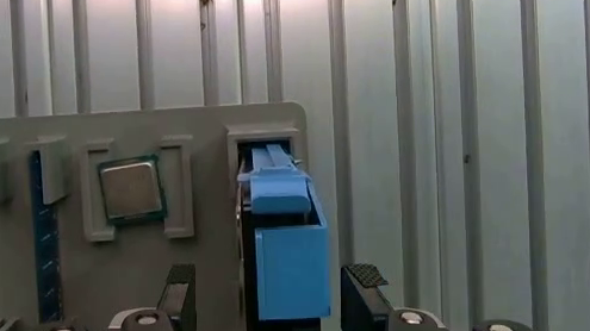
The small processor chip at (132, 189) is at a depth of 275 millimetres.
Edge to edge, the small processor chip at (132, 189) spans 36 millimetres.
